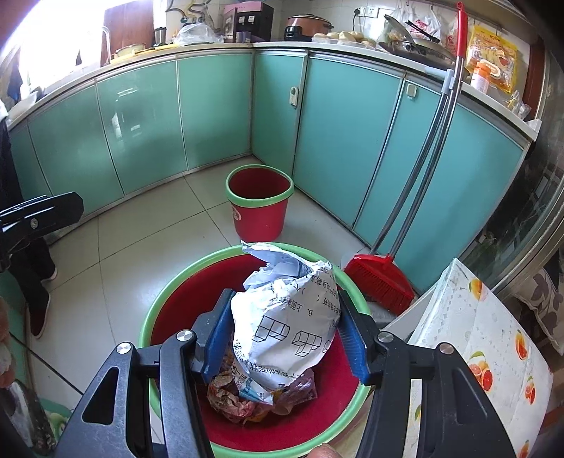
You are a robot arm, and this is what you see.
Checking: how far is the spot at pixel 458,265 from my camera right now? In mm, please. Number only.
305
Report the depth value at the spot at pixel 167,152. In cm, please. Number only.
97.9
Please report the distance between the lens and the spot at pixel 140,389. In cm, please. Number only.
5.1
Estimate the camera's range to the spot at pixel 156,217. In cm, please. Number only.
92.5
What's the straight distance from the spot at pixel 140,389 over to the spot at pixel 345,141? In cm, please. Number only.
85.8
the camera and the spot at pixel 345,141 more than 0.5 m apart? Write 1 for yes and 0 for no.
1
